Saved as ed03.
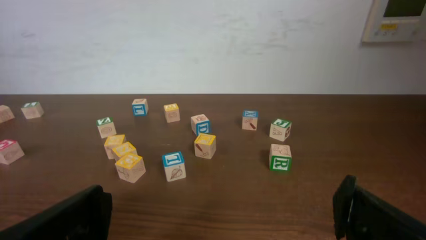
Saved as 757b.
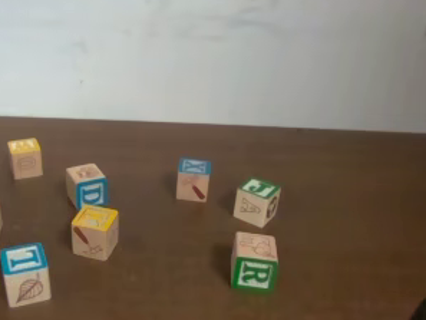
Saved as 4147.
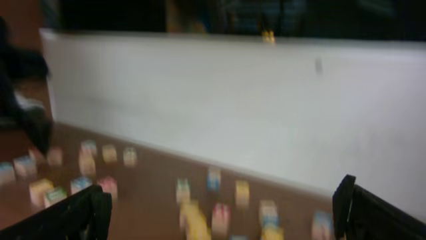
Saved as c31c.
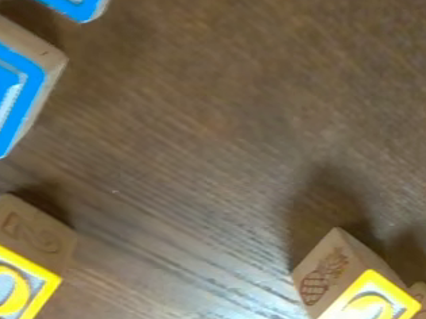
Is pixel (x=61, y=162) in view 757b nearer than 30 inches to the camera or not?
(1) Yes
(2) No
(1)
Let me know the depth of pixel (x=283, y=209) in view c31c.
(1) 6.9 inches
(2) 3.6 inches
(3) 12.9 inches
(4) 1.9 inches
(1)
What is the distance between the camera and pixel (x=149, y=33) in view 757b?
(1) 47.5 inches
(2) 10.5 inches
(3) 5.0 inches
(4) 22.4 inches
(4)
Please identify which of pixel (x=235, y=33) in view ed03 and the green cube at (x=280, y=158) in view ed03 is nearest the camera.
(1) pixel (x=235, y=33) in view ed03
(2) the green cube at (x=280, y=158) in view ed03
(2)
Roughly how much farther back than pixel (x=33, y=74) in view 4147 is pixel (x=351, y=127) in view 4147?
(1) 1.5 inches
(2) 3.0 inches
(2)
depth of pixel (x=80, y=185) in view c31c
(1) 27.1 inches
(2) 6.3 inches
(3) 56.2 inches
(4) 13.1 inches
(2)
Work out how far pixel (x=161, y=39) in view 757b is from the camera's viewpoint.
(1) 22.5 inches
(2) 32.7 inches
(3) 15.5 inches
(1)
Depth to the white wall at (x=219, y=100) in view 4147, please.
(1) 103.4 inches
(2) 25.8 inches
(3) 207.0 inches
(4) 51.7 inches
(2)
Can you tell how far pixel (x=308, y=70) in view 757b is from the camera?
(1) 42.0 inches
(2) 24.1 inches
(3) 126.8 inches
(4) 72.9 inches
(2)
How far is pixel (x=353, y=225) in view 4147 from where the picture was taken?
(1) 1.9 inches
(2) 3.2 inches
(2)
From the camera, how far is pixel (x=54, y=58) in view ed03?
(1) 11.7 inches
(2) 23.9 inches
(2)
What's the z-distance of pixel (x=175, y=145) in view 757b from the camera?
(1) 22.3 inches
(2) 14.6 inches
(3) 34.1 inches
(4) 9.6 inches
(1)
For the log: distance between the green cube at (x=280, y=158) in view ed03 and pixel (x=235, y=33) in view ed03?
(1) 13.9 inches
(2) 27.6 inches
(1)
